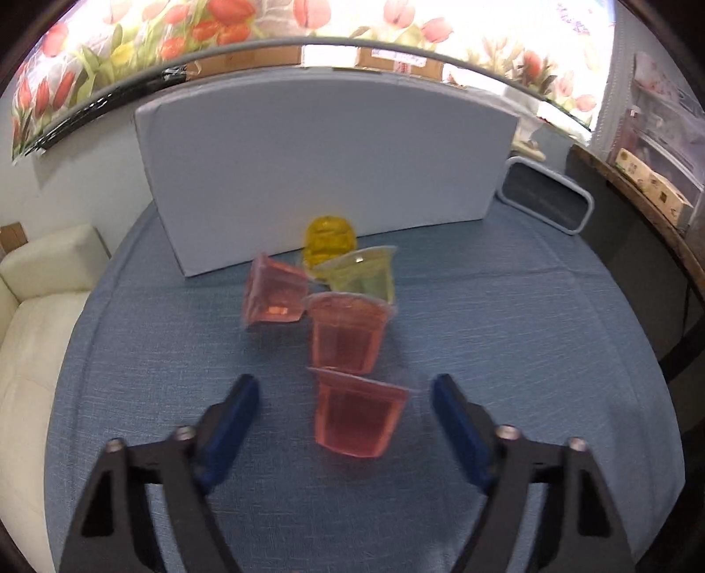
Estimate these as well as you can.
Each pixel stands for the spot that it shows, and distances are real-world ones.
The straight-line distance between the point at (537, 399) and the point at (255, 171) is 216 mm.
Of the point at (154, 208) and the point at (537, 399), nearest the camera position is the point at (537, 399).
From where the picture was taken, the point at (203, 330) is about 144 mm away.
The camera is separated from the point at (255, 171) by 135 mm.
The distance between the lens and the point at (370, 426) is 98 mm.
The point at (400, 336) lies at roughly 153 mm from the camera.
